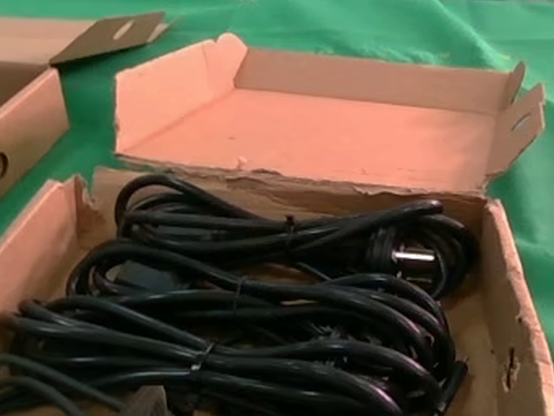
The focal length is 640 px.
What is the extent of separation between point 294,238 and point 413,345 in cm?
8.8

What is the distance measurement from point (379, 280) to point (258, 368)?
0.234 ft

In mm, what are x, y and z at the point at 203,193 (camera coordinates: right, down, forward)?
(-40, -9, 362)

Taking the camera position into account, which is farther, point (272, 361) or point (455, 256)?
point (455, 256)

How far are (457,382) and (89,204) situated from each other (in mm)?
231

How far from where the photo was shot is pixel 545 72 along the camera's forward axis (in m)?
0.53

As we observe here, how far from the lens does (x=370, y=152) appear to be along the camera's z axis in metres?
0.44

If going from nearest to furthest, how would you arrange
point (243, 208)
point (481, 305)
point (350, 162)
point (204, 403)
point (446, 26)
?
1. point (204, 403)
2. point (481, 305)
3. point (243, 208)
4. point (350, 162)
5. point (446, 26)

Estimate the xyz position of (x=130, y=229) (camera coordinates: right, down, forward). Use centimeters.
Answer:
(-8.0, 1.1, 37.1)

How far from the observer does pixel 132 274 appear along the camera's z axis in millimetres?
355

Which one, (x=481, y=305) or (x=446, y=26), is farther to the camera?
(x=446, y=26)

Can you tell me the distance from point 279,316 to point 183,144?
0.18 metres

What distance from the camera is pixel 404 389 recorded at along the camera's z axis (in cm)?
26.8

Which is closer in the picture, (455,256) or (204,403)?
(204,403)

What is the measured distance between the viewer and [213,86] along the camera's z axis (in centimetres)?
51.5

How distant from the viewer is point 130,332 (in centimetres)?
30.3

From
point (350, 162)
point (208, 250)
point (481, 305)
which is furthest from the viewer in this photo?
point (350, 162)

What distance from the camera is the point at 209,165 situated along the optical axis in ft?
1.32

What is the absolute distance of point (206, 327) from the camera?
1.052 ft

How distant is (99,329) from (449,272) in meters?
0.17

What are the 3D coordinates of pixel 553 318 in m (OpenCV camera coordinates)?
(0.143, 0.058, 0.318)

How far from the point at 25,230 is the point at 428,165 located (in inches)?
9.53

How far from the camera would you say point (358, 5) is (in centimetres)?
67.7
